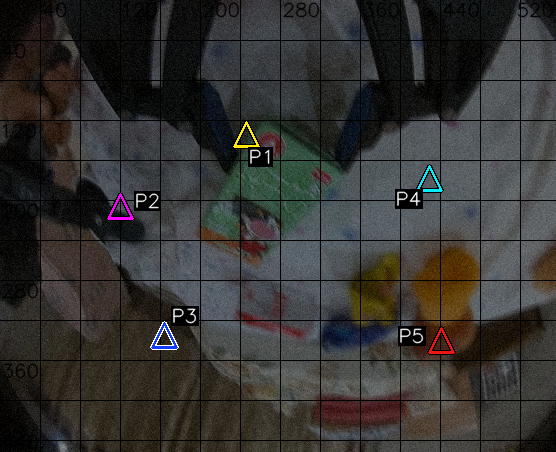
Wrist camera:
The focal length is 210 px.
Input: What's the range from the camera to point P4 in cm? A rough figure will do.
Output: 12
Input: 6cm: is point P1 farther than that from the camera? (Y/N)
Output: Y
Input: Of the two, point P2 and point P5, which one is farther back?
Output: point P2
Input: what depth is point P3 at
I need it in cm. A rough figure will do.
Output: 154
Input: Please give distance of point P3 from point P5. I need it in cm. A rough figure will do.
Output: 210
